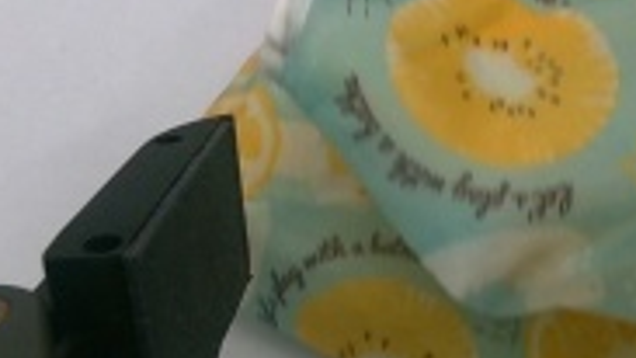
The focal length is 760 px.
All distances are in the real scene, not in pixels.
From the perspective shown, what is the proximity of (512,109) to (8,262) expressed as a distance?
14.9 cm

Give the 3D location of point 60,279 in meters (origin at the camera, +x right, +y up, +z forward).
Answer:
(-0.025, -0.010, 0.078)

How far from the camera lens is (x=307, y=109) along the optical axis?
151mm

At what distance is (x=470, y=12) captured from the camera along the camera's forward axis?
0.515ft

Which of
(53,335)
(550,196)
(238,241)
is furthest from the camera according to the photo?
(550,196)

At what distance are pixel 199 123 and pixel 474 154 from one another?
5.7cm

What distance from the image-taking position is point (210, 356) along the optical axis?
9.6 centimetres

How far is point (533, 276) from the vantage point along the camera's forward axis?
14.5 centimetres

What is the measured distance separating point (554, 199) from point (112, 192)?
8.4 cm

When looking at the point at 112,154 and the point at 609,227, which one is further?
the point at 112,154

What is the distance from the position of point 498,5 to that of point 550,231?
51mm

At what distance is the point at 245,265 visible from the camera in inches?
4.65

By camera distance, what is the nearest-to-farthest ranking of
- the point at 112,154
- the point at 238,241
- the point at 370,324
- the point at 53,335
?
1. the point at 53,335
2. the point at 238,241
3. the point at 370,324
4. the point at 112,154

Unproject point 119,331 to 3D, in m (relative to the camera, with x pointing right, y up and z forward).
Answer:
(-0.020, -0.015, 0.078)

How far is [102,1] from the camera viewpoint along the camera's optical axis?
0.28 m

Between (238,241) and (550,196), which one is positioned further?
(550,196)

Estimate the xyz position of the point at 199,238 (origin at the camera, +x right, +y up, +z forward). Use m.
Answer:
(-0.014, -0.007, 0.095)

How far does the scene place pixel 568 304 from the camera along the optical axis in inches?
5.77

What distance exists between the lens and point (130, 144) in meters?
0.24

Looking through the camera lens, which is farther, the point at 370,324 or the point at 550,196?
the point at 370,324

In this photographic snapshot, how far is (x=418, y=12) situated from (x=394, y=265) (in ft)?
0.20

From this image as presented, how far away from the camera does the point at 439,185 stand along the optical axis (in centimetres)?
14.0

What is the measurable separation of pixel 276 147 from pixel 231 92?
0.03m
